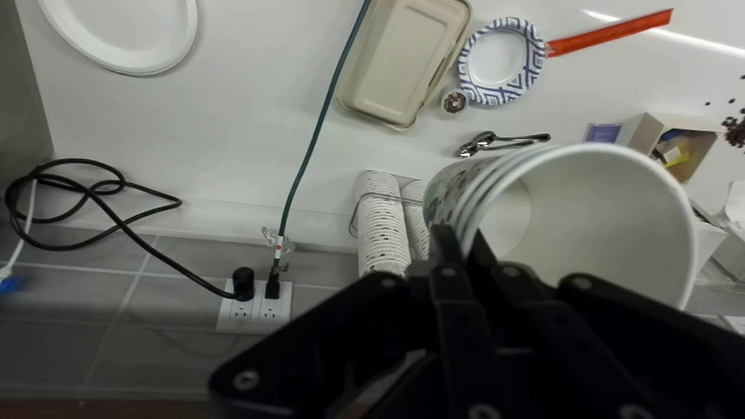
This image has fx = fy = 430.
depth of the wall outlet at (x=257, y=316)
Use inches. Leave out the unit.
28.3
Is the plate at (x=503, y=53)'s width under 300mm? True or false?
true
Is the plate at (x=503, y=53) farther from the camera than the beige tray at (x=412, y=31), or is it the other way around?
plate
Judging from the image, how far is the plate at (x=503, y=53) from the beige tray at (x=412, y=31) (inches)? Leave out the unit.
7.8
